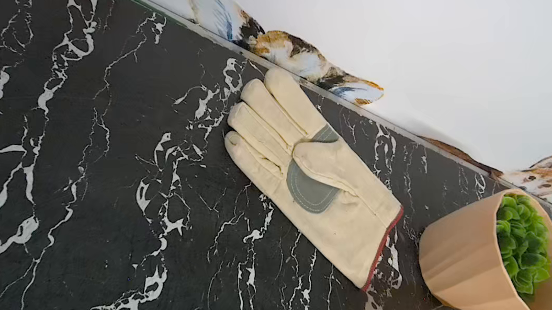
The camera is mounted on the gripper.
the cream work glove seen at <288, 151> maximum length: 24.3 centimetres
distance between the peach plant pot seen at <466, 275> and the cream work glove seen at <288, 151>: 23.9 centimetres
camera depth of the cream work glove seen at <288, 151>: 40.7 centimetres
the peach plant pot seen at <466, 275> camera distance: 39.3 centimetres
